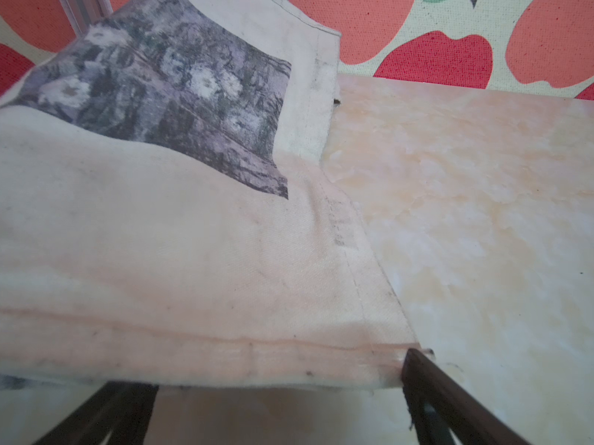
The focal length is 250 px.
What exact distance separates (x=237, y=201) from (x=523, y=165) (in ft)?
1.022

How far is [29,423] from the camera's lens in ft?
0.367

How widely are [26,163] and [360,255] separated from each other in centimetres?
17.4

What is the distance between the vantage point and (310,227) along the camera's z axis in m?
0.169

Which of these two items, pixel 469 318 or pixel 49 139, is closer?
pixel 49 139

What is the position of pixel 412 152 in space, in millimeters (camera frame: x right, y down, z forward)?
(121, -69, 271)

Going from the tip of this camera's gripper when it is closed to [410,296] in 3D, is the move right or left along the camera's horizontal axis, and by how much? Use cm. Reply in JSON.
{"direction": "right", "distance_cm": 8.3}

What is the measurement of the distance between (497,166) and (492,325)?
0.578 ft

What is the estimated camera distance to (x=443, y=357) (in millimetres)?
159

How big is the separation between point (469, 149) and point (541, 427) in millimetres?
236

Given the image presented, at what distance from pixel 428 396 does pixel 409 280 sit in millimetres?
111

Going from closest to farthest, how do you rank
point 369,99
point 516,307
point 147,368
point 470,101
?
point 147,368 → point 516,307 → point 369,99 → point 470,101

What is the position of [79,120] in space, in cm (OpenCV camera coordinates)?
(-11.7, -5.2, 12.6)

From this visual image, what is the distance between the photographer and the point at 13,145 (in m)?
0.102

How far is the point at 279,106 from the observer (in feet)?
0.770

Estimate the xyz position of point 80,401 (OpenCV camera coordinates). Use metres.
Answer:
(-0.107, 0.083, 0.118)

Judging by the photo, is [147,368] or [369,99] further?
[369,99]

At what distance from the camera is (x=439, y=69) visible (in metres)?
0.395

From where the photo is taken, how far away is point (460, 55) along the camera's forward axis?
383 millimetres

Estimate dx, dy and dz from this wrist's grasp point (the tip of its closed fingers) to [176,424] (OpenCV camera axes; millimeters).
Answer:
(-51, 41, 21)

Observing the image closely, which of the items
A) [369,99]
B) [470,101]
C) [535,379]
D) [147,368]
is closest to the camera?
[147,368]

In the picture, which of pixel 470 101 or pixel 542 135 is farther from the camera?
pixel 470 101

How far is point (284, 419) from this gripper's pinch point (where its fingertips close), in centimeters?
5.4

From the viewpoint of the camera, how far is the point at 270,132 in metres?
0.219

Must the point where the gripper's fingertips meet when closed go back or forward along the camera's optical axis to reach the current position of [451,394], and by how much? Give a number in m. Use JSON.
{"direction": "back", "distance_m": 0.022}

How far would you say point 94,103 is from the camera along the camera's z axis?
0.439 feet
